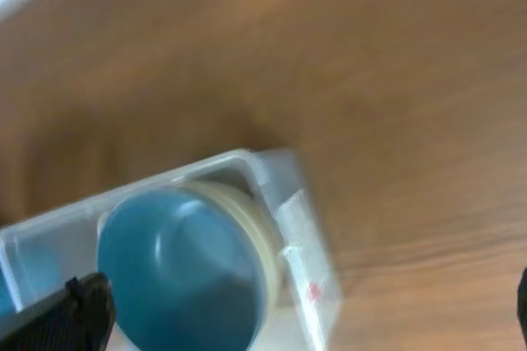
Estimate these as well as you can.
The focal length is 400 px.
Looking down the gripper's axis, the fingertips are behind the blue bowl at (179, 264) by 24.0 cm.
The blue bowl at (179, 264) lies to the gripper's left.
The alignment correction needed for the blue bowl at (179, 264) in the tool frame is 12.7 cm left and 19.8 cm down.
